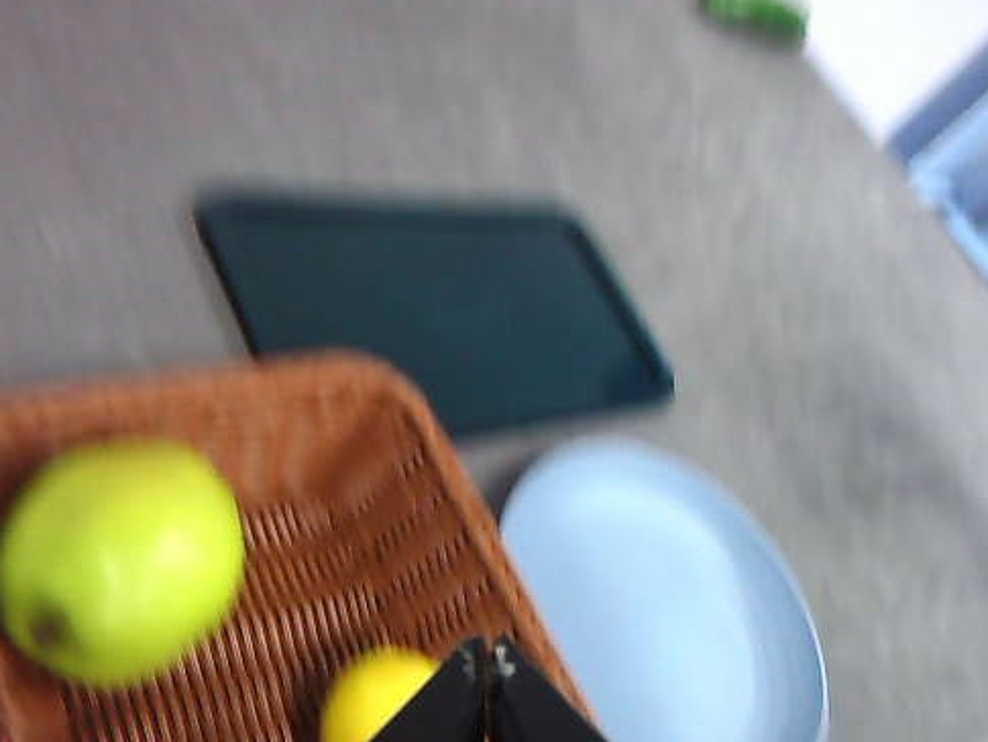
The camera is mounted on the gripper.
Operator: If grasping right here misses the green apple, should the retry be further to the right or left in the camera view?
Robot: Left.
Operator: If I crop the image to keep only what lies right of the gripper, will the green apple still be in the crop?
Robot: No.
